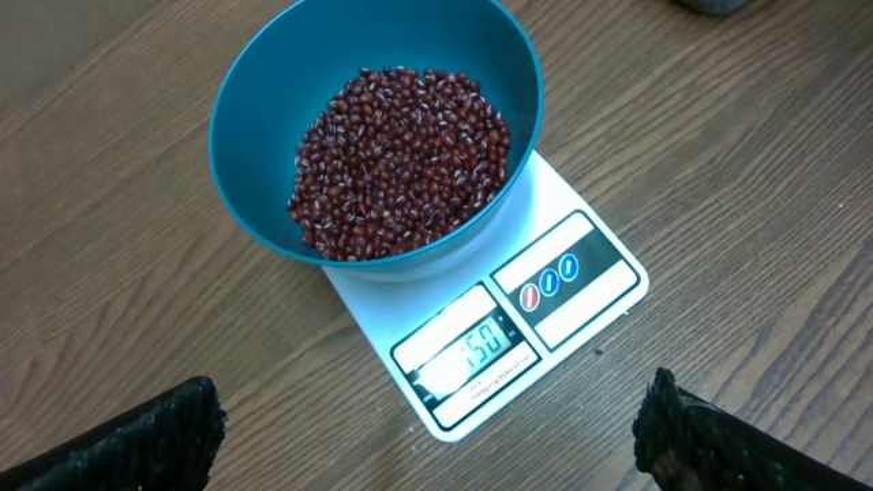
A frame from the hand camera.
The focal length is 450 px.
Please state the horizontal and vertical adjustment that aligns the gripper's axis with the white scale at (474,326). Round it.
Right by 2 centimeters, down by 8 centimeters.
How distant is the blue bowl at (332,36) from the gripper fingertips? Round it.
24 centimeters.
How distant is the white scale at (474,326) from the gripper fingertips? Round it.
16 centimeters.
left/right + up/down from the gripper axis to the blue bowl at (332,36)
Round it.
Left by 6 centimeters, up by 7 centimeters.
